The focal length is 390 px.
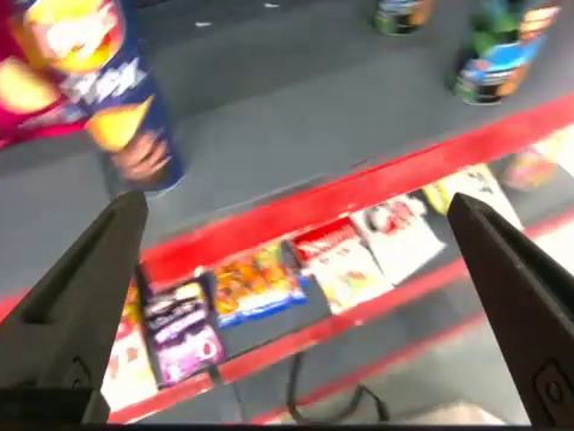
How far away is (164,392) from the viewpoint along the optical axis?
0.646 meters

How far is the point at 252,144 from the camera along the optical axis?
1.329ft

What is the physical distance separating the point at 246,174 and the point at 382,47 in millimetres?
260

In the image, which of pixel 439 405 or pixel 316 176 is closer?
pixel 316 176

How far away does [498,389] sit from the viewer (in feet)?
3.537

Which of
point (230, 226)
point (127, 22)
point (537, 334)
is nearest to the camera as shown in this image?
point (537, 334)

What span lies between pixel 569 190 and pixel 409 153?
29.02 inches

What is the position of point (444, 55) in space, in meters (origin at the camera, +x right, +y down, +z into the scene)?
(0.189, -0.192, 0.484)

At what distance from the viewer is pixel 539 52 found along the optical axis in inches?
18.30

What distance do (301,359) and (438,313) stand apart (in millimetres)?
422

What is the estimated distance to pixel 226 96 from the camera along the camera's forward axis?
45.2 centimetres

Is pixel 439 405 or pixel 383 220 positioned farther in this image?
pixel 439 405

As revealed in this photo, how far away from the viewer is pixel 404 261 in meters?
0.774

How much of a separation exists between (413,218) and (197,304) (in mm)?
455

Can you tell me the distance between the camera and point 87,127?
0.426m

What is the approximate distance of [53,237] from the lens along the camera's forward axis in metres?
0.347

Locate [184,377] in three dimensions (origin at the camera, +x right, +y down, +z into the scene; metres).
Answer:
(-0.172, 0.274, 0.652)
